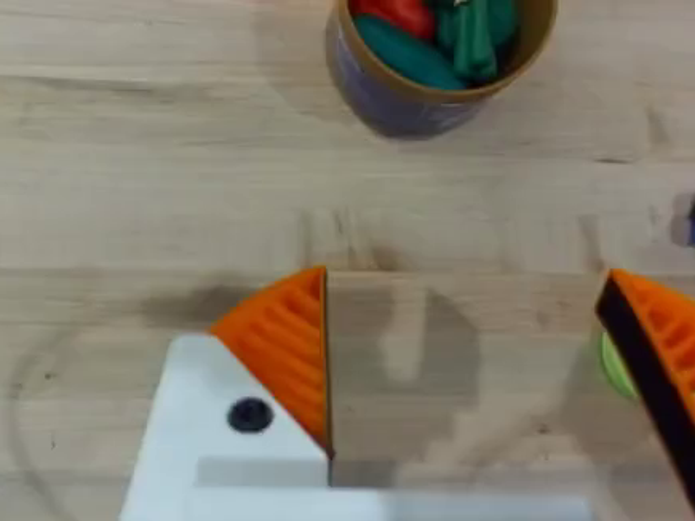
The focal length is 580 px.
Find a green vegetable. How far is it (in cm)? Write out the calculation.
Position in the image: (414, 51)
Edge pixels: (357, 29), (466, 86)
Size in the image = √((466 - 357)² + (86 - 29)²) = 123 px
Actual size ≈ 7.9 cm
Distance from the camera = focal length × actual size / size in the image = 580 × 7.9 / 123 = 37.3 cm
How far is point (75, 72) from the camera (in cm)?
41.9
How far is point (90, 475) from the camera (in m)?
0.407
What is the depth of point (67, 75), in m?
0.418
